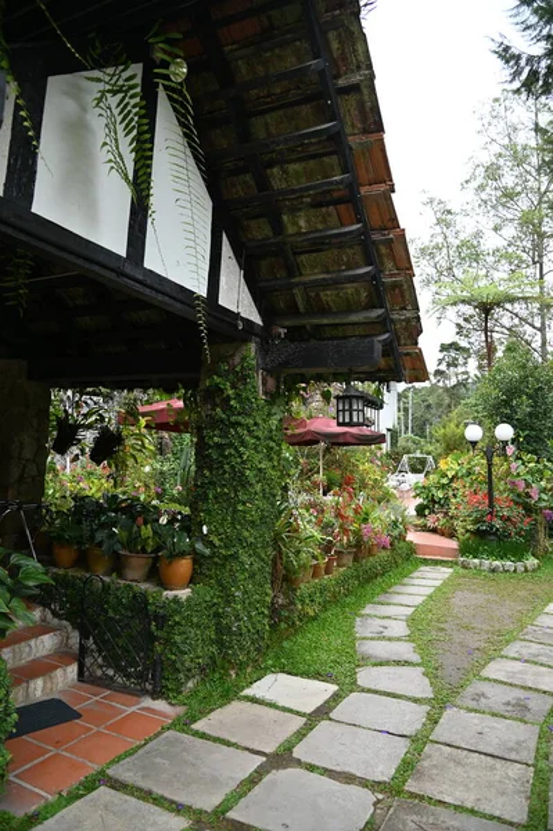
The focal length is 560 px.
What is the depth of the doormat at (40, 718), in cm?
302.3
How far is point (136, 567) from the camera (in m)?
3.67
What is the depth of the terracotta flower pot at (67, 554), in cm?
401.6
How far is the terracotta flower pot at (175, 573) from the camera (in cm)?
348.8
